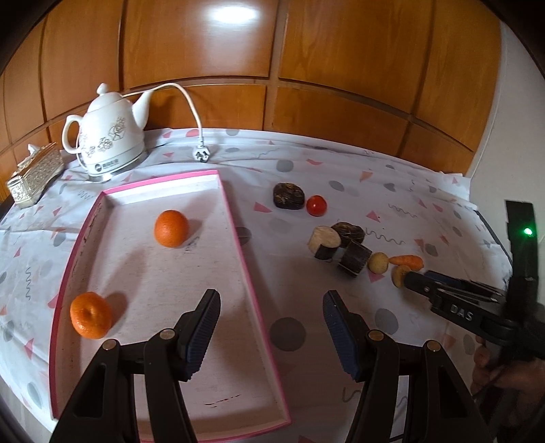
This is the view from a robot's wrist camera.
Using pixel coordinates with the origin at the top-left corner, does the white kettle have a smaller x value than the carrot? yes
Suppose the white kettle gets flicked horizontally so it leaves the picture as soon as possible. Does it go left or right? left
If someone looked at this image through the back of the sheet, on which side of the carrot would they see the cherry tomato at (316,205), left or right? right
